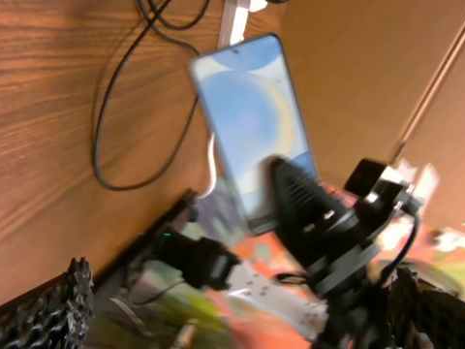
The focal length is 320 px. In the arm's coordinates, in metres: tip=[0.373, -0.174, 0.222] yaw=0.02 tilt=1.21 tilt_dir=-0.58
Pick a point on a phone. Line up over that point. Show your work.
Phone: pixel (240, 76)
Going straight down, the gripper lands: left of the picture
Offset right in the picture ≈ 0.163 m
Offset up in the picture ≈ -0.073 m
Picture right, in the arm's axes = (cos(yaw), sin(yaw)) = (cos(0.02), sin(0.02)) = (1.000, 0.020)
Picture up, in the arm's axes = (-sin(yaw), cos(yaw)) = (-0.020, 1.000)
Move = offset right * picture right + offset up * picture up = 0.163 * (1.000, 0.020) + (-0.073) * (-0.020, 1.000) = (0.164, -0.070) m
Goal = tip + move = (0.373, -0.174) + (0.164, -0.070) = (0.537, -0.244) m
Length of the move = sqrt(0.164^2 + (-0.070)^2) = 0.178 m
Lined up before the move (within 0.02 m)? 0.178 >= 0.02, so no
